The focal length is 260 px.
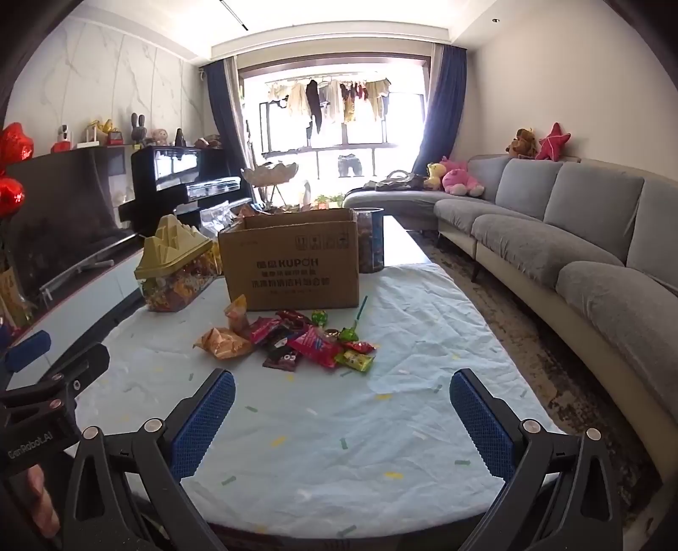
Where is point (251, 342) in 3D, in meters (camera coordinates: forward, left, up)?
(0.344, 0.127, -0.070)

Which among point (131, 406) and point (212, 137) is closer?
point (131, 406)

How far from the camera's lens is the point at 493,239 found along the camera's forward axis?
104.5cm

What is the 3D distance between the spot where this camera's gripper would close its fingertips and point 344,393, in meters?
0.16

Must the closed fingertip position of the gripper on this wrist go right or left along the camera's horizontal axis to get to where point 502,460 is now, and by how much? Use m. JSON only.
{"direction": "right", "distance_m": 0.048}

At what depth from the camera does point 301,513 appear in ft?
0.49

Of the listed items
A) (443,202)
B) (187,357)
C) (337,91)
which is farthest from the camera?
(337,91)

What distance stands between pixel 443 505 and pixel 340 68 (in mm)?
3774

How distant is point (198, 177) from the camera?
209.8cm

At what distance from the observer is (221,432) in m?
0.22

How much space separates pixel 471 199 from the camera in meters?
1.91

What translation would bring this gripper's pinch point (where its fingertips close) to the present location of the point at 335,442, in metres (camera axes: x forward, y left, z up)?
(0.085, 0.007, -0.103)

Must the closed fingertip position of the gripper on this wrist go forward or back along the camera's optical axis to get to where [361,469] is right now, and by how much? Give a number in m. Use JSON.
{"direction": "forward", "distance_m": 0.057}

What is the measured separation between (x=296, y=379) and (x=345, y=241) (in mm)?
212

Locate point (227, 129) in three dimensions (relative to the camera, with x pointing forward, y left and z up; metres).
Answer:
(2.282, 1.276, 1.801)

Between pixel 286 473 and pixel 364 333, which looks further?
pixel 364 333

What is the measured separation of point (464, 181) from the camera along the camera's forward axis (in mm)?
2079

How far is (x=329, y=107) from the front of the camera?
9.169 ft

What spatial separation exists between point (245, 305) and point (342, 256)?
0.17m

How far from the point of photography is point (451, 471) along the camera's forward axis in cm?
17.1

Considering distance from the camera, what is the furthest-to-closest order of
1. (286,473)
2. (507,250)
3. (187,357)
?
(507,250) > (187,357) > (286,473)

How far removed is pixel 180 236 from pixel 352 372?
46.2cm

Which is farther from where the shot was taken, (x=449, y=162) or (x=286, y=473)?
(x=449, y=162)

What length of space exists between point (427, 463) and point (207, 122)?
3559mm

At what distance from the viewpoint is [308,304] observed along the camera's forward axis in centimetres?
44.1

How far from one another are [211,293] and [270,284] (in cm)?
20.2

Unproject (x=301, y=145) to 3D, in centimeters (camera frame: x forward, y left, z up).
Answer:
(379.7, 68.5, 242.5)
